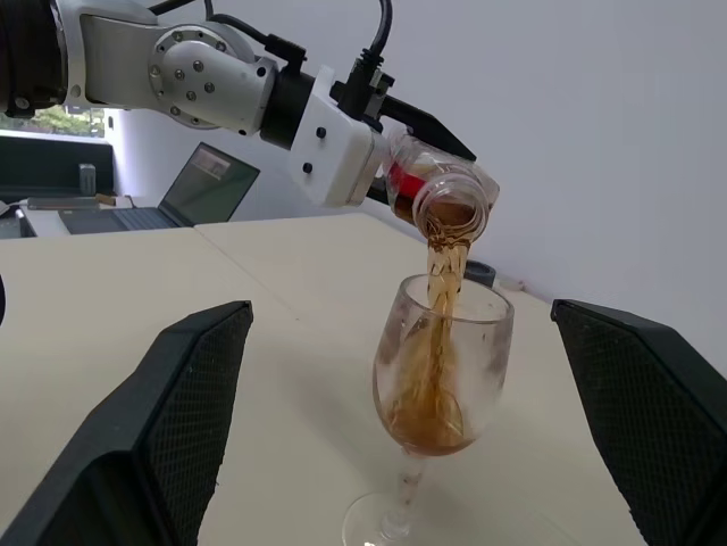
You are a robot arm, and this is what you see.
Report the depth value at the spot at (579,387).
(A) 0.09 m
(B) 0.15 m
(C) 0.06 m
(D) 0.25 m
A
For the log: distance between the spot at (588,320) and the spot at (461,280)?
(A) 0.30 m
(B) 0.16 m
B
Determine whether the spot at (461,280) or the spot at (654,460) is closer to the camera.
(A) the spot at (654,460)
(B) the spot at (461,280)
A
Tell me how far into the scene the spot at (381,489) sits, measured from the camera.
(A) 0.11 m
(B) 0.19 m
(C) 0.31 m
C
Which sits closer to the camera, the spot at (303,130) or the spot at (629,379), in this frame?
(A) the spot at (629,379)
(B) the spot at (303,130)
A
The spot at (588,320) — depth?
(A) 0.13 m
(B) 0.09 m
(C) 0.04 m
(D) 0.06 m
B
How far would I have to move to get from the spot at (303,130) to the spot at (654,460) in a straight line?
(A) 0.76 m
(B) 0.10 m
(C) 0.39 m
(D) 0.20 m
D
